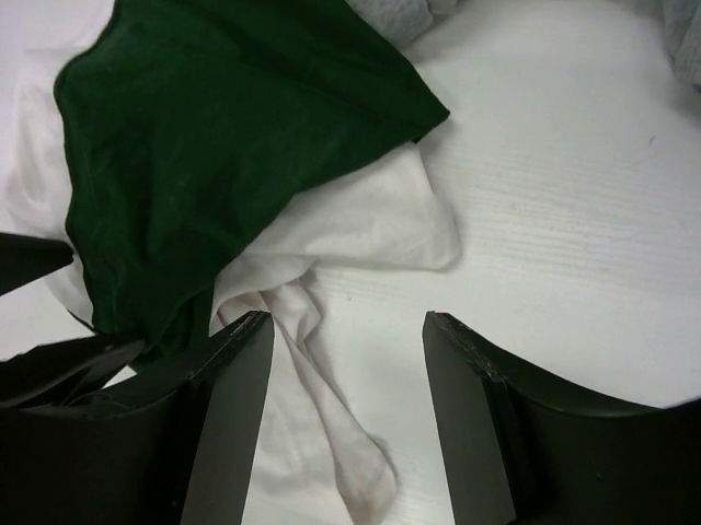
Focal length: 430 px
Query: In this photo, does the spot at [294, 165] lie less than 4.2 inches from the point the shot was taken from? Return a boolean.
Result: false
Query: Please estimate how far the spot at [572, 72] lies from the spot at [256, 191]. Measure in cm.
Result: roughly 19.6 centimetres
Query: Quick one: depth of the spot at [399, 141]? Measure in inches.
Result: Approximately 9.6 inches.
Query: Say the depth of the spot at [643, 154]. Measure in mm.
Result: Roughly 246 millimetres.
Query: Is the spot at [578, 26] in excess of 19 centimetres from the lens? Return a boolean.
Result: true
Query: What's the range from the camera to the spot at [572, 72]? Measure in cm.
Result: About 25.0 centimetres.
